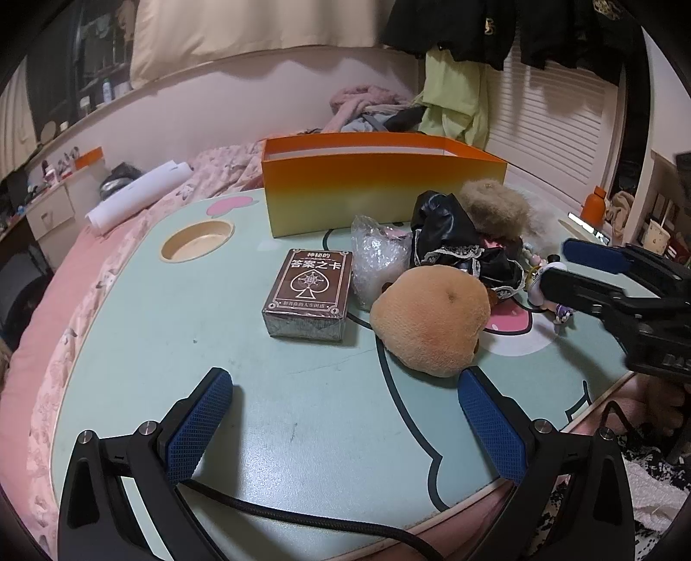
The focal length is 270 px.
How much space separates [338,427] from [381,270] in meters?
0.078

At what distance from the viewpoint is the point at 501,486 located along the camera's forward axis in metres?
0.072

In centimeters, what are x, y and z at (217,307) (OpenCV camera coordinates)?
(-8.1, 0.9, 15.3)

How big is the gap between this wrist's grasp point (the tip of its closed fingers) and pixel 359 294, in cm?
3.8

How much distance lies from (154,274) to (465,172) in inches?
11.38

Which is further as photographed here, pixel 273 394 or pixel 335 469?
pixel 273 394

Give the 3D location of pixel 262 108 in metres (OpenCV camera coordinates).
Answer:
(-0.423, -0.937, 1.063)

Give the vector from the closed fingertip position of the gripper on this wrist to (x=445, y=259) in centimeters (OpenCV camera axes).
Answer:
(5.8, -5.4, 1.5)

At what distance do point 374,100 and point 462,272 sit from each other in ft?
4.198

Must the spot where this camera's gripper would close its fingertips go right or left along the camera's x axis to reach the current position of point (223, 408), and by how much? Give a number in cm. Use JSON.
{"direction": "left", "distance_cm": 5.1}

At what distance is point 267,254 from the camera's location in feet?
0.645

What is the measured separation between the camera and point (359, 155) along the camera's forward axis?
182 millimetres

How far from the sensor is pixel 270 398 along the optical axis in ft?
0.359

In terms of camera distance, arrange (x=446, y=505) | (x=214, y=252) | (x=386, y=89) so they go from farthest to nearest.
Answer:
(x=386, y=89) > (x=214, y=252) > (x=446, y=505)

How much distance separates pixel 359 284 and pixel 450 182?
5.85 inches

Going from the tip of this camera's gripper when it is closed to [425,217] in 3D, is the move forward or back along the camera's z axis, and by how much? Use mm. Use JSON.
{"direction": "forward", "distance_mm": 31}

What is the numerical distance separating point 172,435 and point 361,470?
6.8 cm

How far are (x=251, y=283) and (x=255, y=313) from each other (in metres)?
0.030

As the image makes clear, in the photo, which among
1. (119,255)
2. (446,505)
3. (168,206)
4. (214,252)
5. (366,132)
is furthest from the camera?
(168,206)

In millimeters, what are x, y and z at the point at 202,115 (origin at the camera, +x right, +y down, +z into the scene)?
(-726, -903, 976)

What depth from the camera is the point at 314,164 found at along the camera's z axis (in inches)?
7.11

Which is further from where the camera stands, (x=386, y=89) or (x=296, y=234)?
(x=386, y=89)

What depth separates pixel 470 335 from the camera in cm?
10.5

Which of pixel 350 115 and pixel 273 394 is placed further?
pixel 350 115

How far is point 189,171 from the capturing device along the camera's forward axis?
3.028 feet

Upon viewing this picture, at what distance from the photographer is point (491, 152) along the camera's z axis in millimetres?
892

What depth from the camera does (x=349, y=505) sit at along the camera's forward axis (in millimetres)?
74
